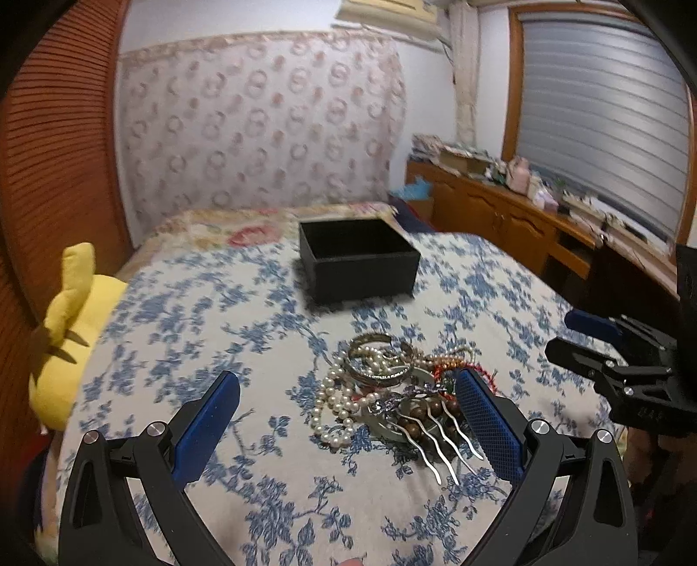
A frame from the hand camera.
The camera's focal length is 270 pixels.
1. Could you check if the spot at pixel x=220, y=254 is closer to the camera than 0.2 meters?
No
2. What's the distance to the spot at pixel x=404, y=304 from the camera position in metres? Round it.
Depth: 0.3 meters.
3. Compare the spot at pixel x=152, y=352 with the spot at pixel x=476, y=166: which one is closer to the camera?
The spot at pixel x=152, y=352.
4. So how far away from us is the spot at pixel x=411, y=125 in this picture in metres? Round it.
Maybe 2.0 meters.
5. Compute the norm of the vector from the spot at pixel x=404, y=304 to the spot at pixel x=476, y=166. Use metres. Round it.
Approximately 1.8 meters.
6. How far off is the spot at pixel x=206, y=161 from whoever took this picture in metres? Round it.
Its depth is about 1.6 meters.
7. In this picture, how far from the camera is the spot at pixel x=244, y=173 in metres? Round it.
Around 1.8 meters.
